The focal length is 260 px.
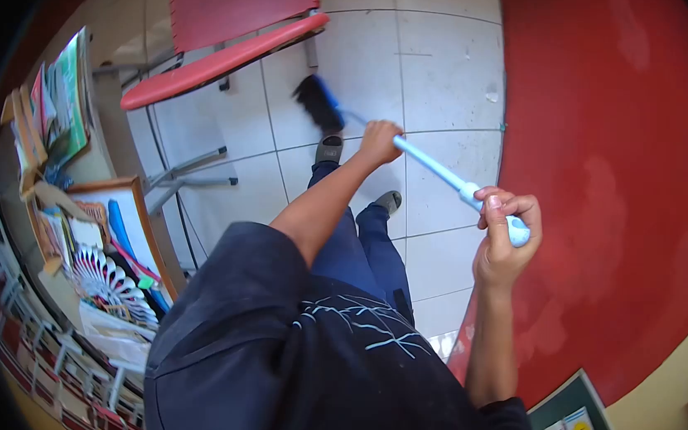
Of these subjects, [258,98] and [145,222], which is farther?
[258,98]

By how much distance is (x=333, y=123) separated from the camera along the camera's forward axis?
3.459 feet

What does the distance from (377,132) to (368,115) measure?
24.98 inches

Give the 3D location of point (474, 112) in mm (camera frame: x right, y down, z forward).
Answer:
(647, -527, 1091)

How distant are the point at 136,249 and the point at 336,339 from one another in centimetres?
61.8

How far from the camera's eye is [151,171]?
102.5 centimetres

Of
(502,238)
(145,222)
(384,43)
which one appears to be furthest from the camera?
(384,43)

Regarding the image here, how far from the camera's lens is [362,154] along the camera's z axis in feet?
1.55

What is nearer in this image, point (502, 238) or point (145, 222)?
point (502, 238)

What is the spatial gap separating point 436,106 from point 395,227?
681 mm

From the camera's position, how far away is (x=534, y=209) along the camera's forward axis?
0.21 m

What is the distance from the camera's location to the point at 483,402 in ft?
0.82

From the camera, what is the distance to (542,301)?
0.89m

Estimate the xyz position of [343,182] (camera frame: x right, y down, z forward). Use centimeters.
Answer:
(-0.1, -5.4, 42.8)

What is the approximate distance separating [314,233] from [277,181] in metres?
0.88

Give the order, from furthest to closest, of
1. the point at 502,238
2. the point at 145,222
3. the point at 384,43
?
the point at 384,43 → the point at 145,222 → the point at 502,238

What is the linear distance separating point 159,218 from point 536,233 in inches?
48.69

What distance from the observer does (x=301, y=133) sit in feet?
3.54

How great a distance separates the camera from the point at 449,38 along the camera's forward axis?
2.949ft

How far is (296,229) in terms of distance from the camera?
343 mm

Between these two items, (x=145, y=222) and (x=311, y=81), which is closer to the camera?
(x=145, y=222)

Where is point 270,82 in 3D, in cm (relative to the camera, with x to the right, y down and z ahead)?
(-32.2, -56.9, 95.5)

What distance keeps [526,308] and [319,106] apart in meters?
1.39
